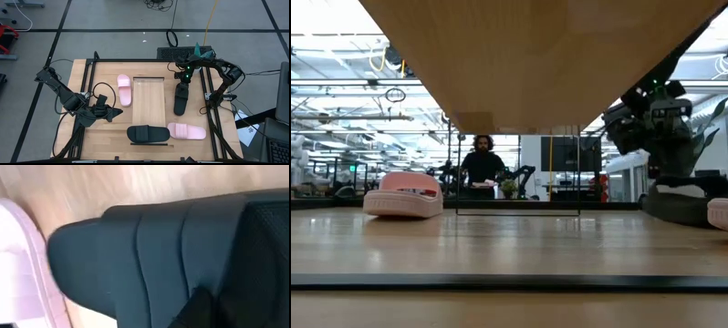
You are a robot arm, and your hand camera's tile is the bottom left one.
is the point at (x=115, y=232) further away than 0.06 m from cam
Yes.
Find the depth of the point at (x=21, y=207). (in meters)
Depth: 0.306 m.
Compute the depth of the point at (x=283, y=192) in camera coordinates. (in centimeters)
About 11.2 cm from the camera.
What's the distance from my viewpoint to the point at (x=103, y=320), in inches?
That's 10.5 in.
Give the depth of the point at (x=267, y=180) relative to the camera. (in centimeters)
It's about 12.2 cm away.
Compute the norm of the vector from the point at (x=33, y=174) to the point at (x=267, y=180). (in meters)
Roughly 0.226 m in a straight line.
